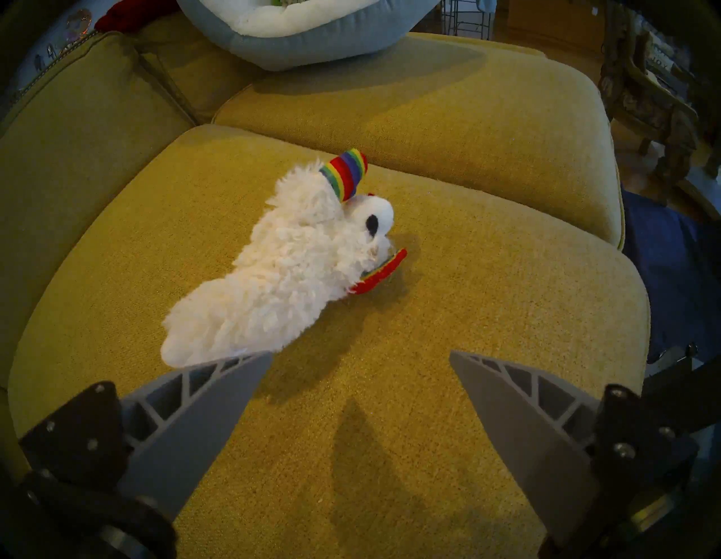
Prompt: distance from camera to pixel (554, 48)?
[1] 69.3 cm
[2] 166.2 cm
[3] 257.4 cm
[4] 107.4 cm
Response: [3]

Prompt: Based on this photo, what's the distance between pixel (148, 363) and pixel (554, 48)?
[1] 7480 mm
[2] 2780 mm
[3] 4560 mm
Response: [3]

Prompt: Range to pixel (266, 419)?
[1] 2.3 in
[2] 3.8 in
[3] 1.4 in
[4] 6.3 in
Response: [4]

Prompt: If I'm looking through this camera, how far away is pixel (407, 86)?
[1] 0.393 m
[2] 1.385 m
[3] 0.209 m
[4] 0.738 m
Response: [1]

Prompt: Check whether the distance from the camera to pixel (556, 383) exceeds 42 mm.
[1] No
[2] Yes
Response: [2]

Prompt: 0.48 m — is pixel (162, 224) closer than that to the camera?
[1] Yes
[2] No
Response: [1]

